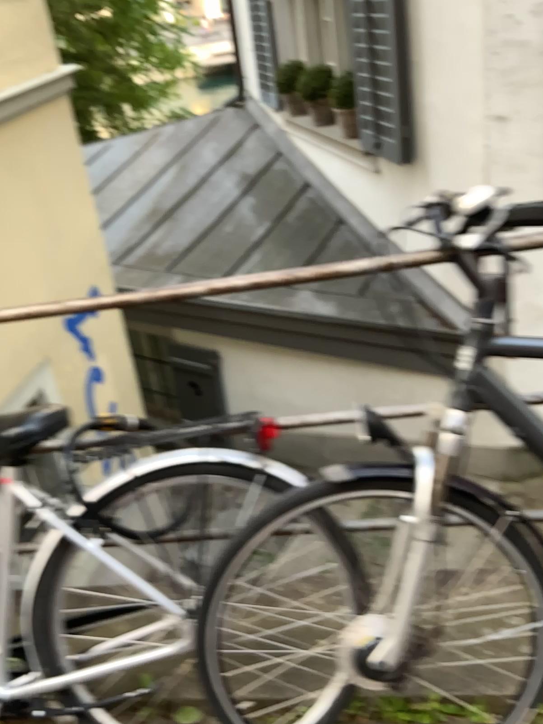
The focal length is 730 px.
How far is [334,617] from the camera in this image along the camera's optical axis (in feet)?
5.17

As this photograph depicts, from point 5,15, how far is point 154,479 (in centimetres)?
267

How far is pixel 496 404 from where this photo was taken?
1.31 meters

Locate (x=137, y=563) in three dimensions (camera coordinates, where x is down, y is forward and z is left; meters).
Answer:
(0.44, 1.60, 0.29)

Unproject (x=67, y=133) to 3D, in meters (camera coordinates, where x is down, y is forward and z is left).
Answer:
(-1.19, 3.78, 1.06)

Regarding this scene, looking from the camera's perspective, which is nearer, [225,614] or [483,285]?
[483,285]

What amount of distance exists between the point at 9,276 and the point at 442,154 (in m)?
2.52

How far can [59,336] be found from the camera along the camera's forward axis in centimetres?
366

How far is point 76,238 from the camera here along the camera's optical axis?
12.9ft

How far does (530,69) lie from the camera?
369 centimetres

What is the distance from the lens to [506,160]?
12.7 feet

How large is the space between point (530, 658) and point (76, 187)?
329 cm

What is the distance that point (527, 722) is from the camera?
1.55 metres

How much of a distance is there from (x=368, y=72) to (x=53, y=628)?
400 centimetres

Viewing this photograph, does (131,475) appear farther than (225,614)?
No

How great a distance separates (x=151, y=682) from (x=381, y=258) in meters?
1.11

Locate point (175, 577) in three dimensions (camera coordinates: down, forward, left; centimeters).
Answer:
(49, 164, 22)

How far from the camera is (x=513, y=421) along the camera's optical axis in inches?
52.0

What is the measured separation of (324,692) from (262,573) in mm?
481

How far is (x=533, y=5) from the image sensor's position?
356 centimetres

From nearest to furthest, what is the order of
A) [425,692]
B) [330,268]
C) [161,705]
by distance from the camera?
[330,268] < [425,692] < [161,705]

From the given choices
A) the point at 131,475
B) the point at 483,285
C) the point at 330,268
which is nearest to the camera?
the point at 483,285

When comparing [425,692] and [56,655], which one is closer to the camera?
[56,655]
